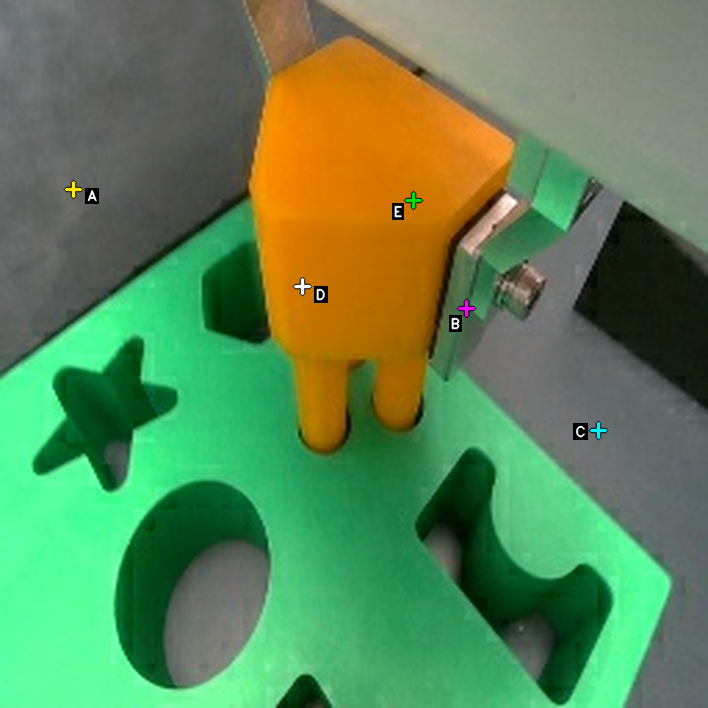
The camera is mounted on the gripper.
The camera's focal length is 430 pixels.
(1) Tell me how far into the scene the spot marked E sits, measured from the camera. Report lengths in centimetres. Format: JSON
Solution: {"answer_cm": 10.1}
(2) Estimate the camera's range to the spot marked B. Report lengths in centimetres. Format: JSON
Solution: {"answer_cm": 11.2}
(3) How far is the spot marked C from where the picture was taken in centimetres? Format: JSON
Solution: {"answer_cm": 23.4}
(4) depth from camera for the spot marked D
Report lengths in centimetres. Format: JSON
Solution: {"answer_cm": 11.3}
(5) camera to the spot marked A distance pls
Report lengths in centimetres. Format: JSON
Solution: {"answer_cm": 25.9}
